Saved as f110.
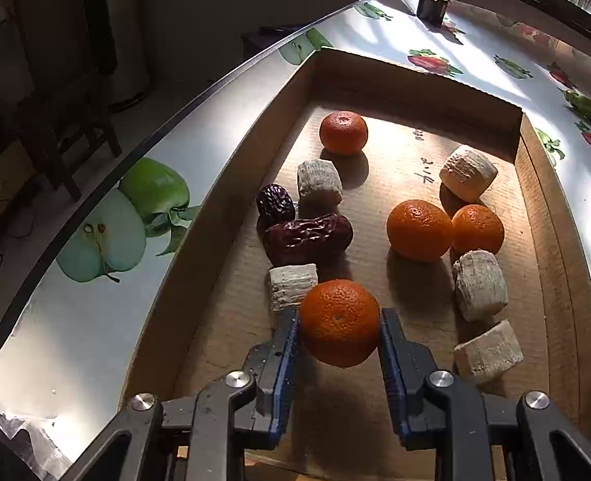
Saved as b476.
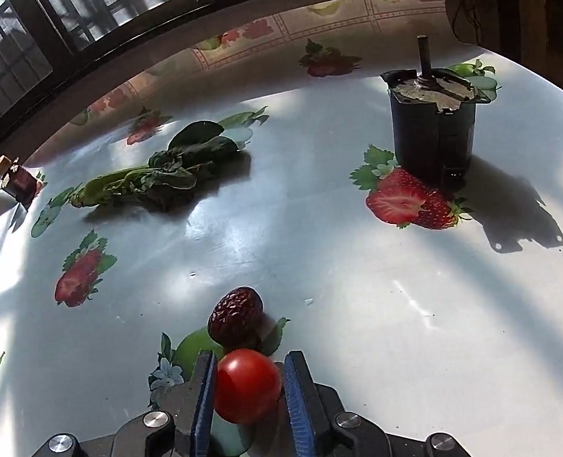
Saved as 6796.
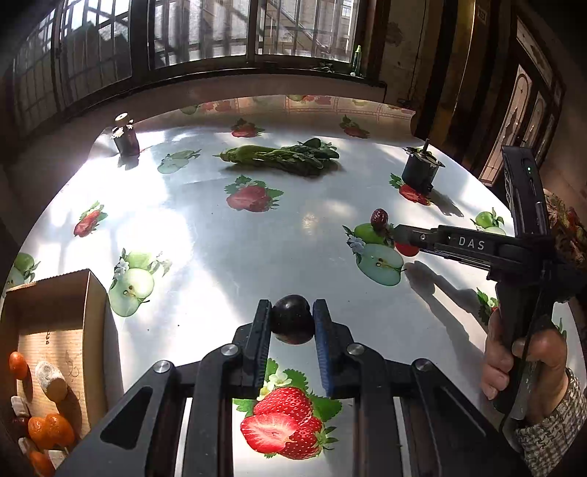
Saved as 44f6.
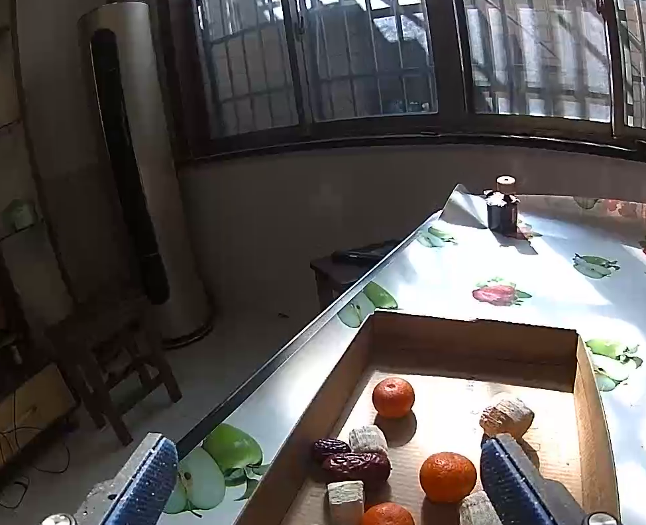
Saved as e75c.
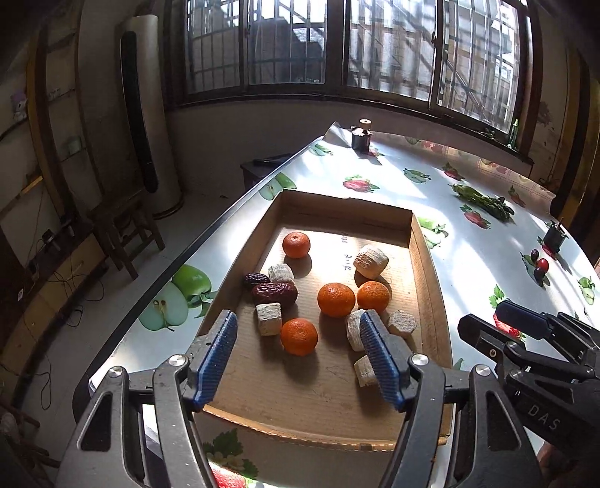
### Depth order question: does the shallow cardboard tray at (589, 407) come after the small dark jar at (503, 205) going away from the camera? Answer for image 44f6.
no

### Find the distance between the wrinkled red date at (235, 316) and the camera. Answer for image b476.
About 14.3 centimetres.

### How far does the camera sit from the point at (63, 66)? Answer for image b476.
Around 95.0 centimetres.

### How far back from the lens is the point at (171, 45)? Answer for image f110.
About 151.3 centimetres.

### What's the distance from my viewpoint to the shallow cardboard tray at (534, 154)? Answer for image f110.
About 19.9 centimetres.

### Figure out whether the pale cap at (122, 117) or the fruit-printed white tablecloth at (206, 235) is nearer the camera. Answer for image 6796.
The fruit-printed white tablecloth.

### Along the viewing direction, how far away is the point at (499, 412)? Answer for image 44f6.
24.4 centimetres or so.

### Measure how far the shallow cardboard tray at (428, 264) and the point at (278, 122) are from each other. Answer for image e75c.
Around 138.0 centimetres.

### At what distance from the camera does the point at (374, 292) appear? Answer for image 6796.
Roughly 20.3 centimetres from the viewpoint.

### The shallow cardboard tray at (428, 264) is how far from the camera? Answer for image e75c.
About 23.4 centimetres from the camera.

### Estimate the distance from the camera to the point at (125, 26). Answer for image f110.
It's roughly 123.7 centimetres from the lens.

